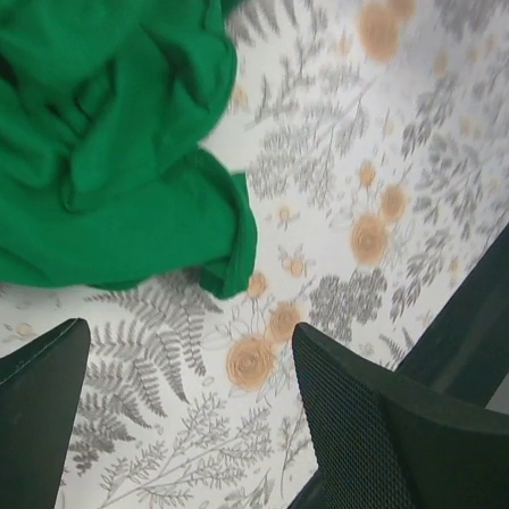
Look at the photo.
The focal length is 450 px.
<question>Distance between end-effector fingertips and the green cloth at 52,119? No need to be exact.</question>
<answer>Approx. 13 centimetres</answer>
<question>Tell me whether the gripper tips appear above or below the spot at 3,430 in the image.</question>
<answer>Above</answer>
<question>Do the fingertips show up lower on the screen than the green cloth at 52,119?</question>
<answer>Yes</answer>
